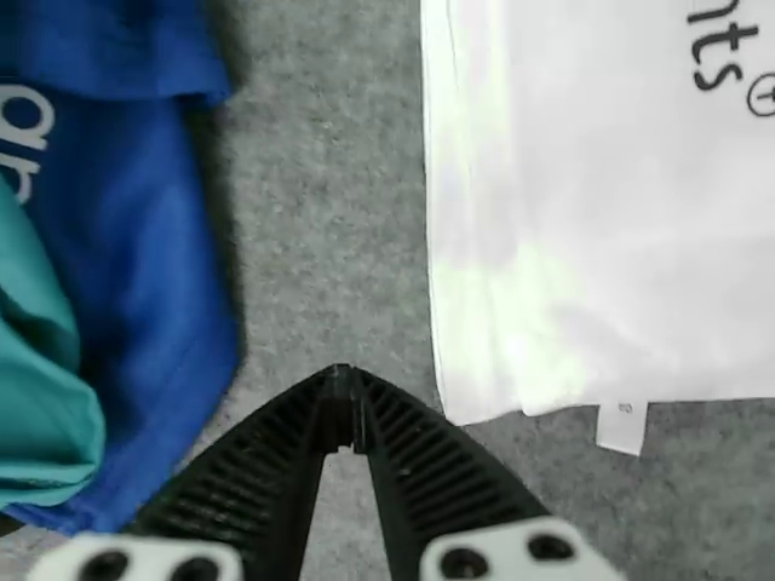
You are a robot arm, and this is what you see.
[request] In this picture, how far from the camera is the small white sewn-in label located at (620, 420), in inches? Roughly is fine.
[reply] Its depth is about 7 inches.
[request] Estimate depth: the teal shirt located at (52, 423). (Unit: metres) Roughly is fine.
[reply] The camera is 0.15 metres from the teal shirt located at (52, 423).
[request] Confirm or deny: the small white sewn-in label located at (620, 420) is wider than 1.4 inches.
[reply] No
